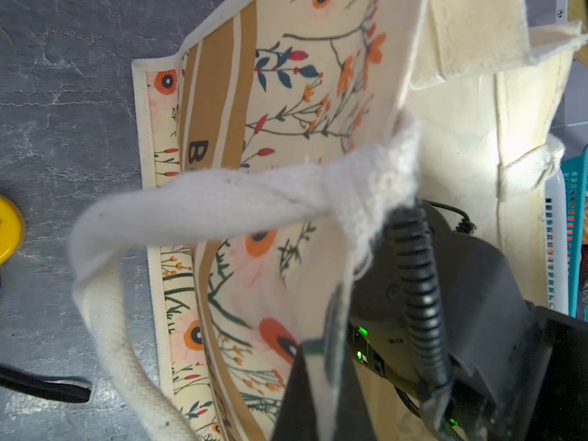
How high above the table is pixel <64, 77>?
about 0.0 centimeters
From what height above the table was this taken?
about 33.7 centimeters
